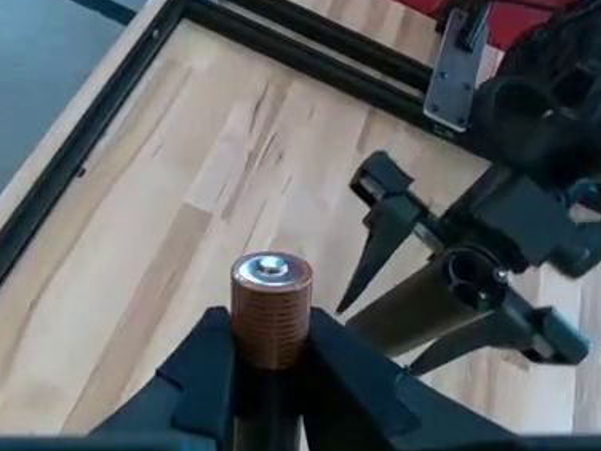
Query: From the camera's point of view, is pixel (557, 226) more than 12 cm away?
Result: Yes.
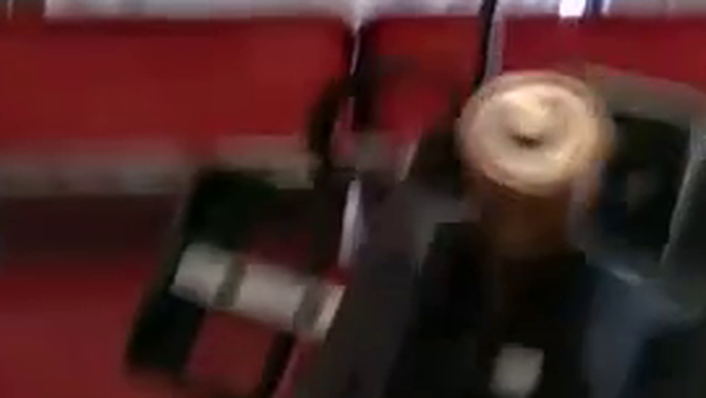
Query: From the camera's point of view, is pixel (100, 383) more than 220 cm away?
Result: No.
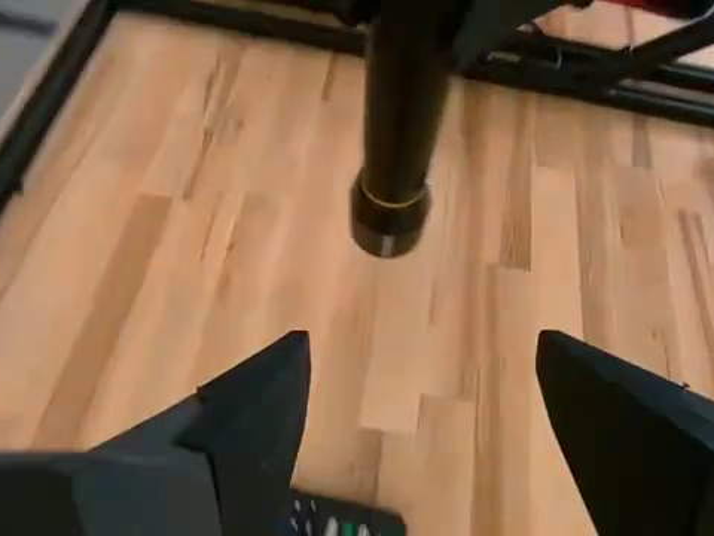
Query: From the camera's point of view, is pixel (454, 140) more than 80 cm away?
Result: No.
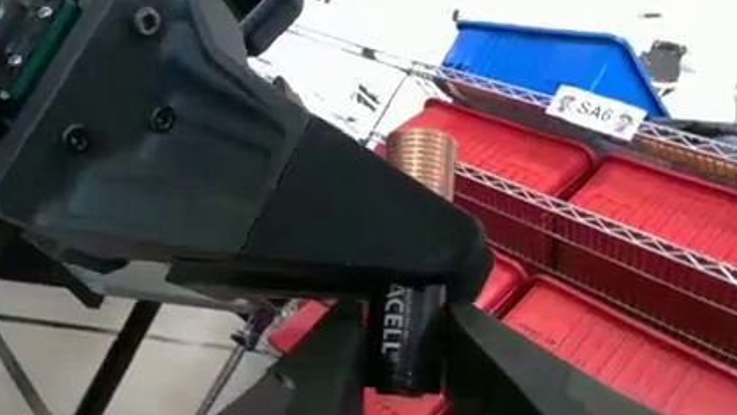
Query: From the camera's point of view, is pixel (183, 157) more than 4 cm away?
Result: Yes.
